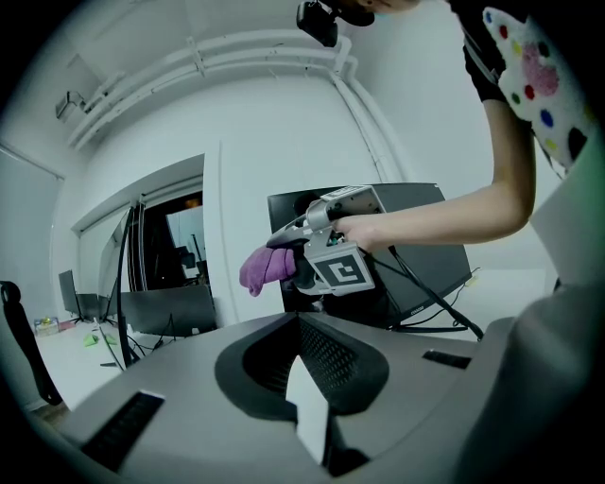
In this photo, of the monitor @ (425, 256) and the cloth @ (267, 267), the more distant one is the monitor.
In this photo, of the point at (369, 136) and the point at (360, 239), the more distant one is the point at (369, 136).
In this photo, of the point at (329, 150) and the point at (381, 247), the more distant one is the point at (329, 150).
In this photo, of the point at (252, 269) and the point at (374, 274), the more distant one is the point at (374, 274).
The distance between the lens and the point at (320, 298) is 28.9 cm.
